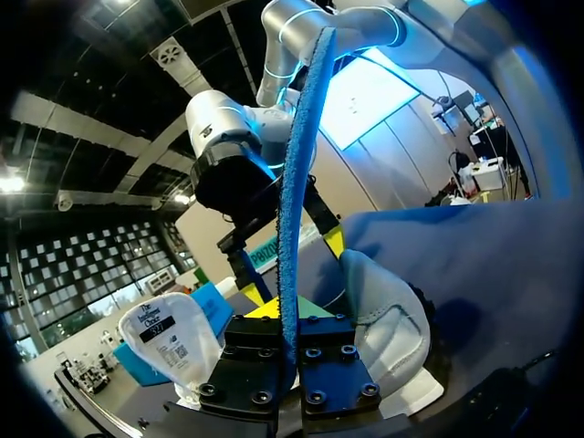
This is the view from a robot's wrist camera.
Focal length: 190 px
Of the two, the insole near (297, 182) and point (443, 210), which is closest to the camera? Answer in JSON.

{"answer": "insole near (297, 182)"}

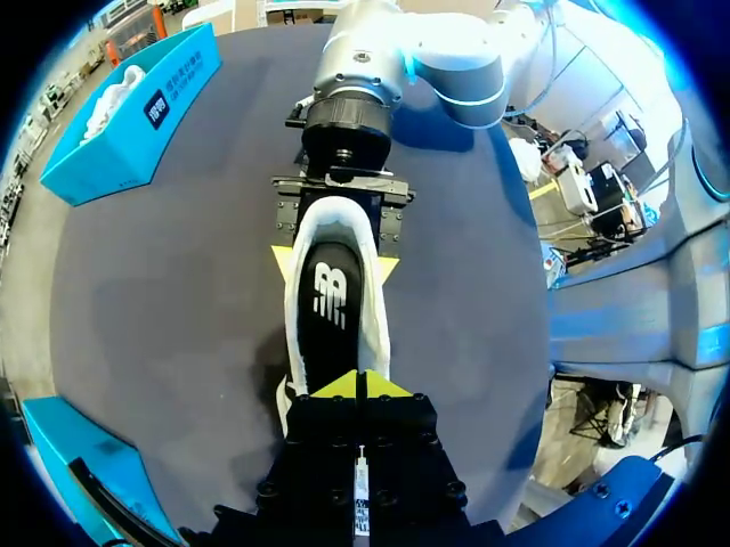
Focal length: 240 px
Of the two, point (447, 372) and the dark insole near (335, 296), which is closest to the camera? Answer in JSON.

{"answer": "dark insole near (335, 296)"}

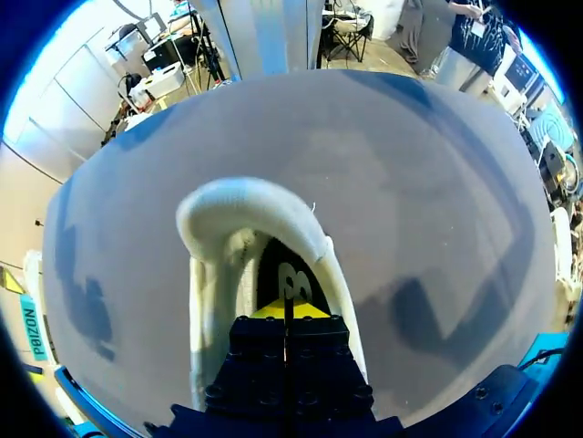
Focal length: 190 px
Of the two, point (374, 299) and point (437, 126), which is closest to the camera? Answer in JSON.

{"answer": "point (374, 299)"}

